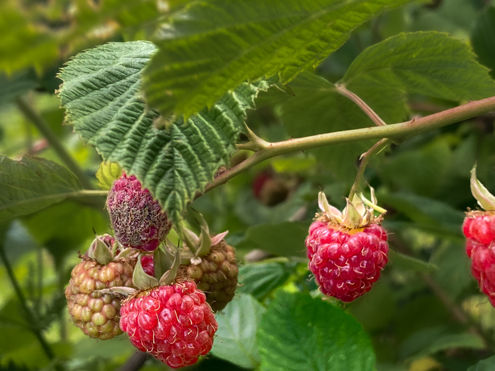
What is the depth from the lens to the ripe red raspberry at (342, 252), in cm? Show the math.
Edges: (354, 192), (353, 300)
Real size across the line of sight ≈ 2.0 cm
Size in pixels = √((354 − 353)² + (300 − 192)²) = 108 px
Focal length ≈ 840 px
Distance from the camera = focal length × real size ÷ size in pixels = 840 × 2.0 ÷ 108 = 15.6 cm
